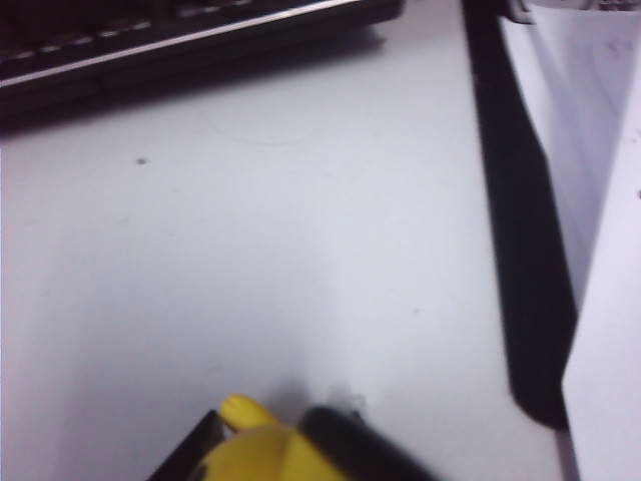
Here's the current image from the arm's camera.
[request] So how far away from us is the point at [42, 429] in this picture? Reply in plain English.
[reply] Looks like 0.111 metres.
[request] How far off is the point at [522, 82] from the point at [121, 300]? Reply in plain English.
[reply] Looks like 0.149 metres.
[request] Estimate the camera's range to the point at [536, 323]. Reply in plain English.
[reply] The depth is 0.115 metres.
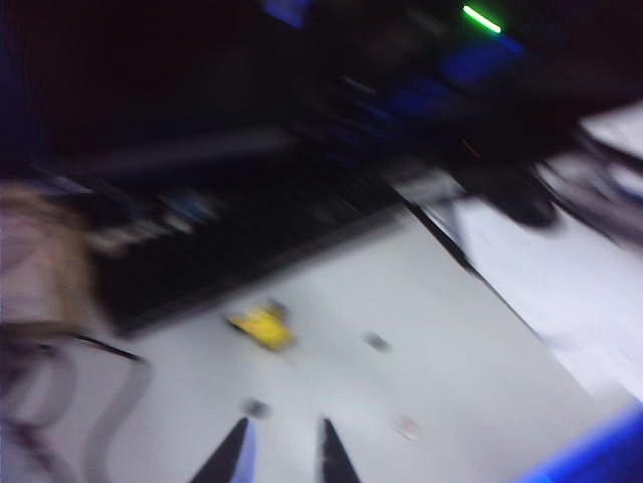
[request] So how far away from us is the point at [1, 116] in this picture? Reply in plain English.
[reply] Looks like 0.471 metres.
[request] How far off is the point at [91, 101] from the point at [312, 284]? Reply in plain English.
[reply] Looks like 0.328 metres.
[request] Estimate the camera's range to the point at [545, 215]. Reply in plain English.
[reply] The depth is 0.702 metres.
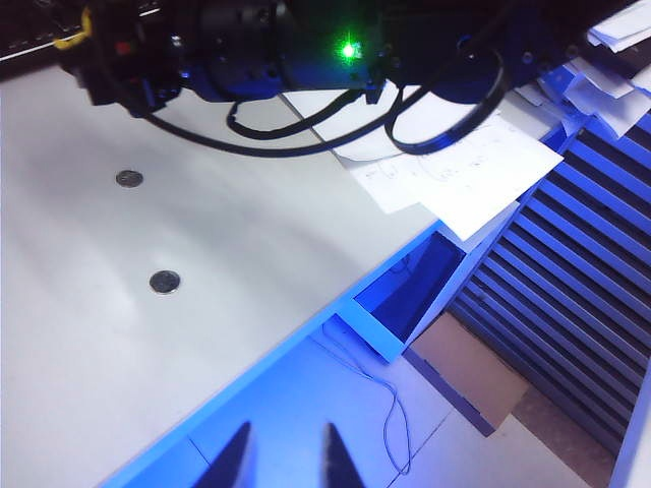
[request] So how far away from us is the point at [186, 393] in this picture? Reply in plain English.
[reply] Looks like 0.267 metres.
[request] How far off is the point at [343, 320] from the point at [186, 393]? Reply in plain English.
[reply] Looks like 0.971 metres.
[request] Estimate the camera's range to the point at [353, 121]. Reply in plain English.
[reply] The depth is 0.477 metres.
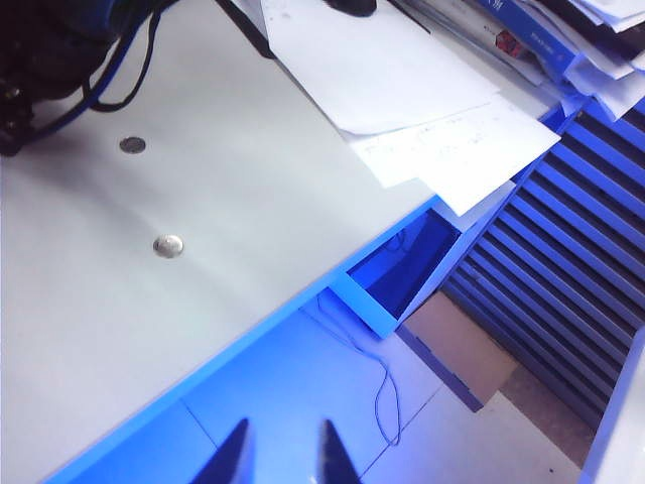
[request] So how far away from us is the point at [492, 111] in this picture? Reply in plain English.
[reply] Looks like 0.522 metres.
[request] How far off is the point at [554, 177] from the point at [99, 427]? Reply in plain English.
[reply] Looks like 0.916 metres.
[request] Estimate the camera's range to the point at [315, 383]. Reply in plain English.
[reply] The depth is 1.075 metres.
